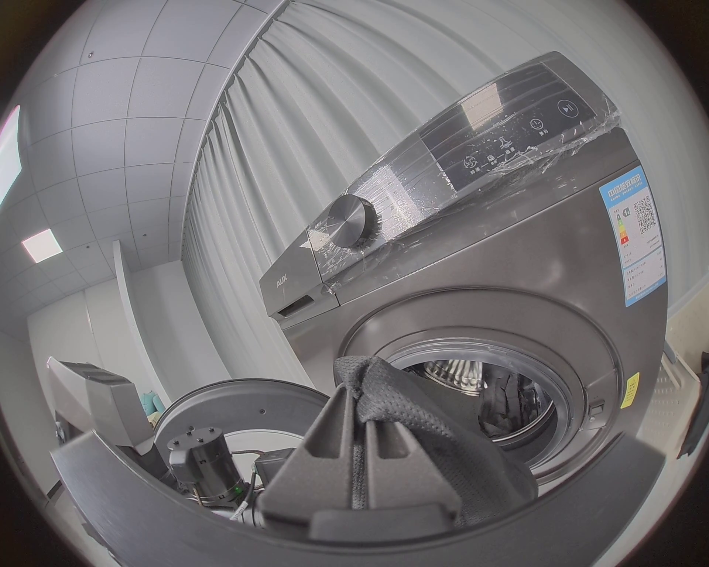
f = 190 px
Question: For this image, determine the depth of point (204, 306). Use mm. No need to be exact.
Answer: 2667 millimetres

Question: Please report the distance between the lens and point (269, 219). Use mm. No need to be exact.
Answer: 1116 millimetres

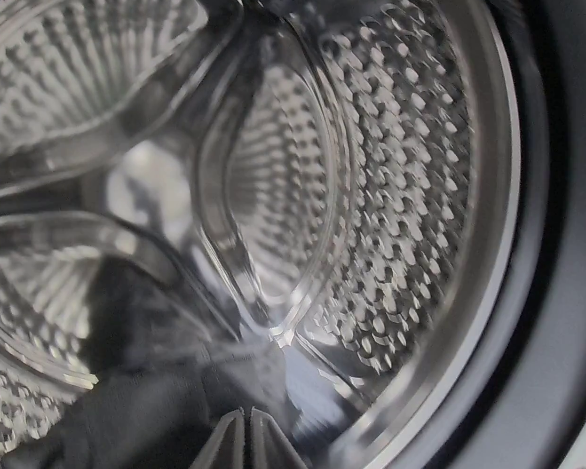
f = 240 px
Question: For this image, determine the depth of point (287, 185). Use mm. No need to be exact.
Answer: 375 millimetres

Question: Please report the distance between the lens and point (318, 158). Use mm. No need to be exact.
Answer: 350 millimetres

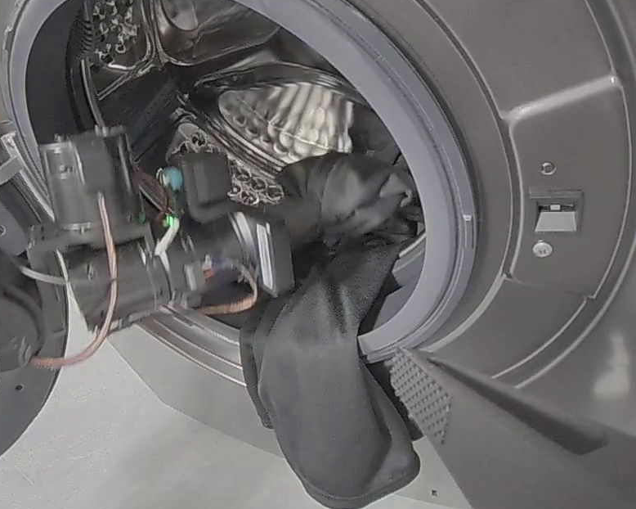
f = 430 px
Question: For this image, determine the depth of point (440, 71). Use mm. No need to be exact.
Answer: 146 millimetres

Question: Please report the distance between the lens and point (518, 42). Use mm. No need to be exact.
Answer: 129 millimetres

